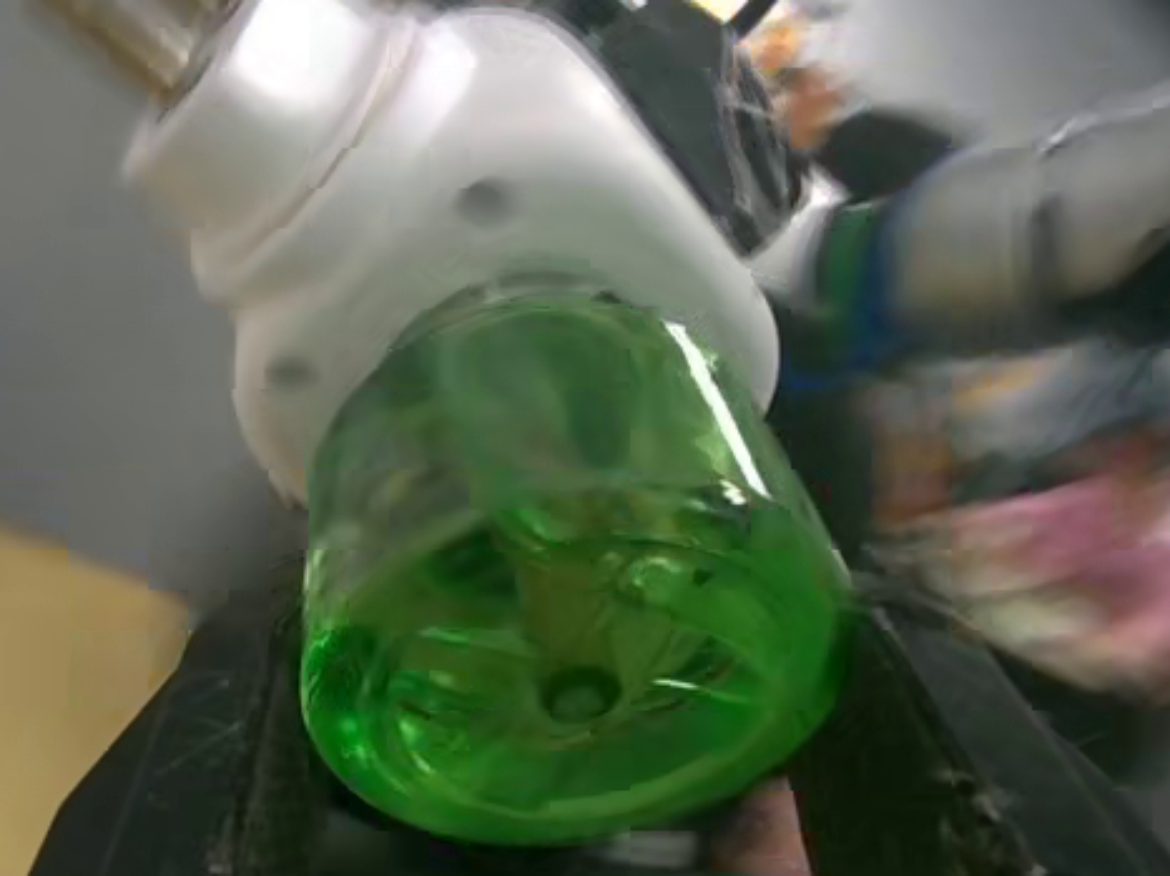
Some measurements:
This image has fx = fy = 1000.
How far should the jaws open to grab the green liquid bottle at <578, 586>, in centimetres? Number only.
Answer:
4.1
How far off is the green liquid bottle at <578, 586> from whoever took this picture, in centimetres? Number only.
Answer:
7.1
